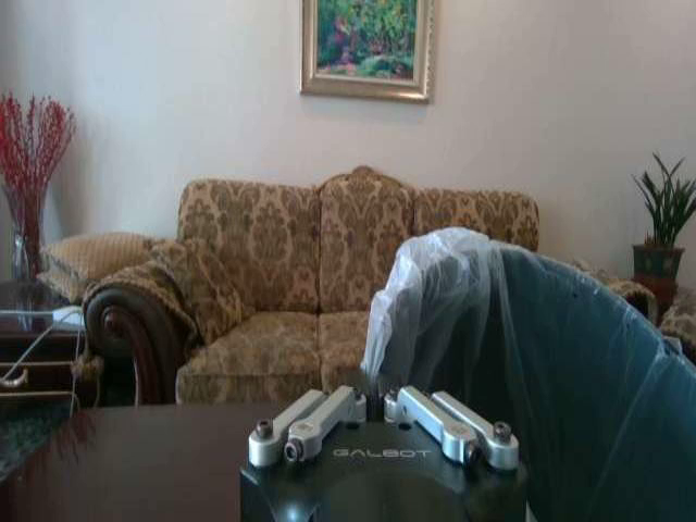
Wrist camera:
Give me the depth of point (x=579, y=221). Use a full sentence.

Measured from the camera, point (x=579, y=221) is 2.34 m away.

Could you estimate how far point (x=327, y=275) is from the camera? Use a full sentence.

Point (x=327, y=275) sits 1.87 m from the camera.

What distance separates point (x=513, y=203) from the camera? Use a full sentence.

From the viewpoint of this photo, point (x=513, y=203) is 1.99 m away.

